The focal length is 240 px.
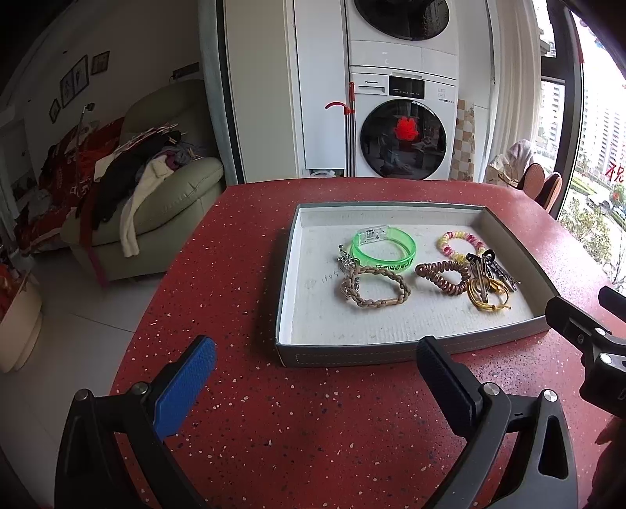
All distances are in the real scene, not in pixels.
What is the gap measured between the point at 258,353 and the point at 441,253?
0.238m

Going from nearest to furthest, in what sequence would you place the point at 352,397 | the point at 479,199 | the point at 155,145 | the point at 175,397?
1. the point at 175,397
2. the point at 352,397
3. the point at 479,199
4. the point at 155,145

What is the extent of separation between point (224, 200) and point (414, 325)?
0.410 meters

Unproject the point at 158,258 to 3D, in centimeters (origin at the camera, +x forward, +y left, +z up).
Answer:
(91.0, 70.1, 4.1)

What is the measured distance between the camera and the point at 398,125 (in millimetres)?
1066

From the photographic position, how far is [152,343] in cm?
20.0

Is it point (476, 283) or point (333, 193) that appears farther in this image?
point (333, 193)

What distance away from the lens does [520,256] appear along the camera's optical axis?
0.746ft

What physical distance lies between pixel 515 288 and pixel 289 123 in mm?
988

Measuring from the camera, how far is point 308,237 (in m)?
0.311

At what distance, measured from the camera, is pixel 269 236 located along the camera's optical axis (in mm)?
327

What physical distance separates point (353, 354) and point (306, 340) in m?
0.050

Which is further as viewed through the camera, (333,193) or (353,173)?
(353,173)

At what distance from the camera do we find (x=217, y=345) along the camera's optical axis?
20.0 centimetres

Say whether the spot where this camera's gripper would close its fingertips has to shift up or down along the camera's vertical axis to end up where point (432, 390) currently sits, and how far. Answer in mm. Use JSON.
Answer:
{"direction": "down", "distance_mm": 18}

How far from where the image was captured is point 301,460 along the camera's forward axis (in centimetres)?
12.4

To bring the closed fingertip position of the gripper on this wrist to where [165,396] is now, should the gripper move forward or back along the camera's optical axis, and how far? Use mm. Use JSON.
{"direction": "back", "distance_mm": 69}

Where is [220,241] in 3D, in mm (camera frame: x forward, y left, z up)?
(331, 138, 38)

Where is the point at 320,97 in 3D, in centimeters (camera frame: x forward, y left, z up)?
(104.5, -2.3, 89.7)

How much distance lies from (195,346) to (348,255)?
19.7cm

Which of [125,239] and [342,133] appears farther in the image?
[342,133]

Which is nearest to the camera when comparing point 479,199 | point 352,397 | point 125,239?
point 352,397

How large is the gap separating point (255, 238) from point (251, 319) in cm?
14.1

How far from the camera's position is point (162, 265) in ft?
3.101

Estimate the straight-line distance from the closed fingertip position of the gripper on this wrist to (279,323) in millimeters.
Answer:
53

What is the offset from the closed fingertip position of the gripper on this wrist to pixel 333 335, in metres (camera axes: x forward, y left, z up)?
(0.068, -0.016, -0.022)

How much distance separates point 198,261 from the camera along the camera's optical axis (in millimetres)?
298
